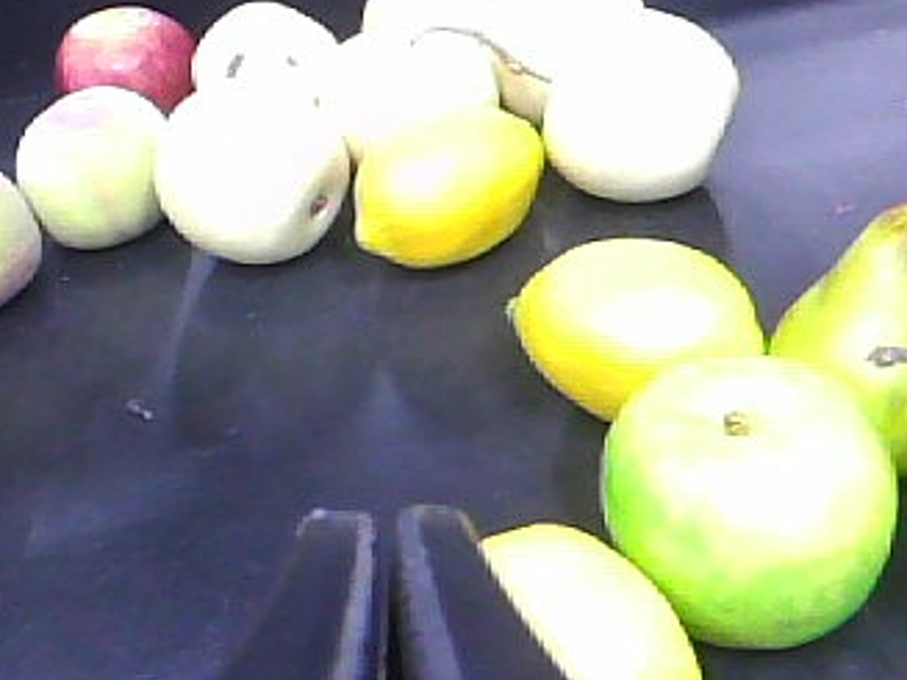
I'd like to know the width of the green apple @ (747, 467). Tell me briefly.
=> Something like 3.0 inches.
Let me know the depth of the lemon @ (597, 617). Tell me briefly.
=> It's about 14.0 inches away.
